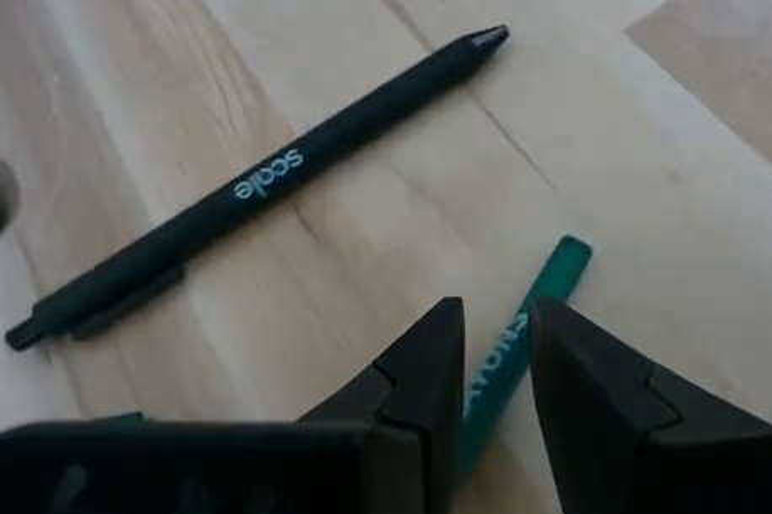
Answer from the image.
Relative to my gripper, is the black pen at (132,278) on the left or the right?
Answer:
left
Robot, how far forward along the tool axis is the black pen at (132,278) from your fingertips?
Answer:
24 millimeters
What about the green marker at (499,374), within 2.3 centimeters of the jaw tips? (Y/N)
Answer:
Y
